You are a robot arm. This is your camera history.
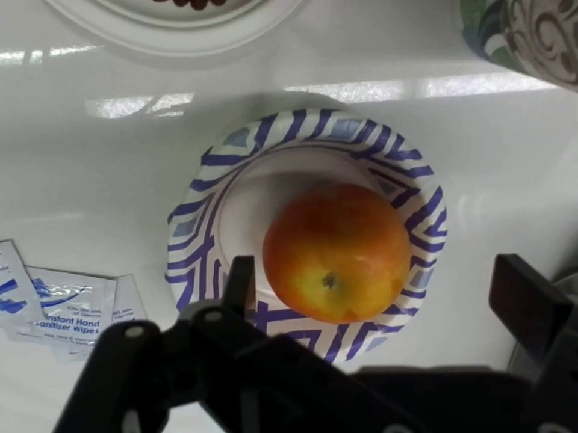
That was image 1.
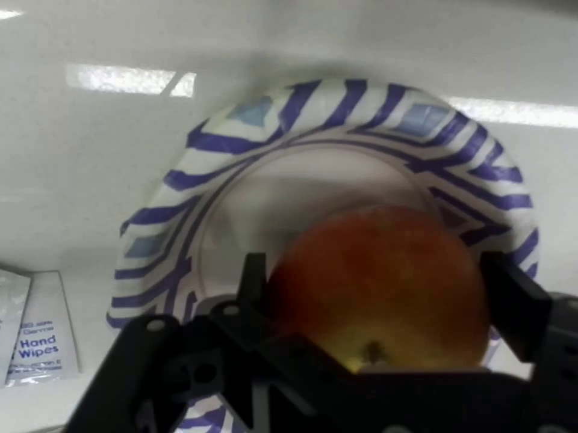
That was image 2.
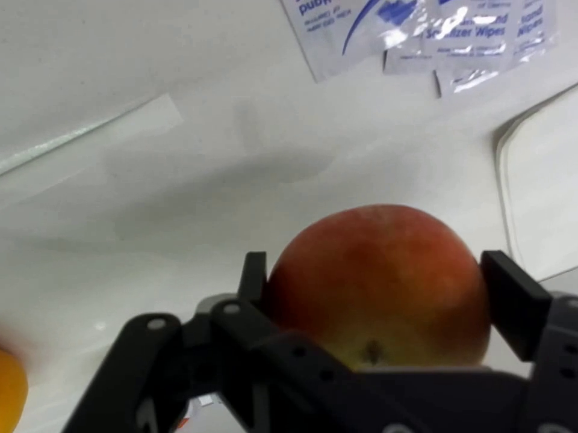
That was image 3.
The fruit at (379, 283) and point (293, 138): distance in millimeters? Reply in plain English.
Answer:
The distance from the fruit at (379, 283) to point (293, 138) is 89 millimetres.
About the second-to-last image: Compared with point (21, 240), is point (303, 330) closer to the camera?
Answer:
yes
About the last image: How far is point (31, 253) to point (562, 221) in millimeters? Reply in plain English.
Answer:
The real-world distance between point (31, 253) and point (562, 221) is approximately 300 millimetres.
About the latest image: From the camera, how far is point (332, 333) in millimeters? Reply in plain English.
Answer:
The camera is separated from point (332, 333) by 137 millimetres.
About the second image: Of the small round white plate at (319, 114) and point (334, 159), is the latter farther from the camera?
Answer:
yes
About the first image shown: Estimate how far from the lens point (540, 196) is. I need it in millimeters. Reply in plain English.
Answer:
Point (540, 196) sits 276 millimetres from the camera.
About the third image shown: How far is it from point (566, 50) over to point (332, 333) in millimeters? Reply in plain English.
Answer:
Point (566, 50) and point (332, 333) are 173 millimetres apart.
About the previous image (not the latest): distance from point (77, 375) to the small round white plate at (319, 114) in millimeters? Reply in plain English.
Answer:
Between point (77, 375) and the small round white plate at (319, 114), the distance is 153 millimetres.
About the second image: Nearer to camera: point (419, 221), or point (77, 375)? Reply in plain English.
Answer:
The nearer to the camera, of point (419, 221) and point (77, 375), is point (419, 221).
